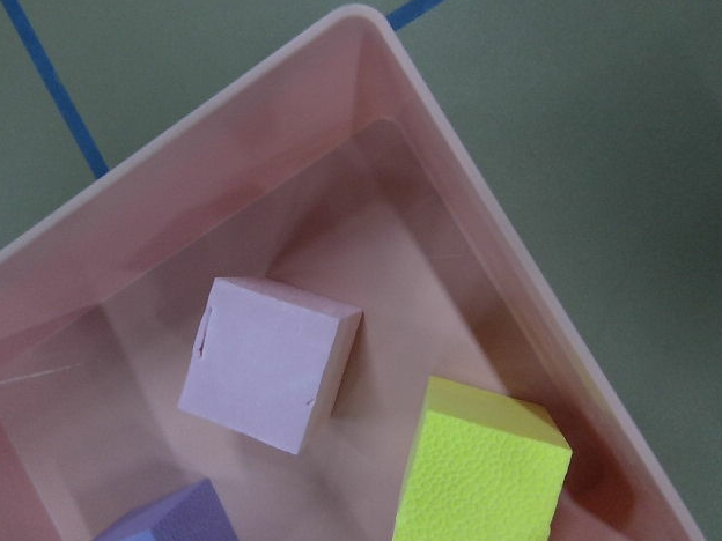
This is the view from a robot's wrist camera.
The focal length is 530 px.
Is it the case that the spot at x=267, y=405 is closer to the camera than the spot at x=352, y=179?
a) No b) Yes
b) Yes

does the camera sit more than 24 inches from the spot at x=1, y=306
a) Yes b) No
b) No

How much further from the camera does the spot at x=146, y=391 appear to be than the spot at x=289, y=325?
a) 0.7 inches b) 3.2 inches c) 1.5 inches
b) 3.2 inches

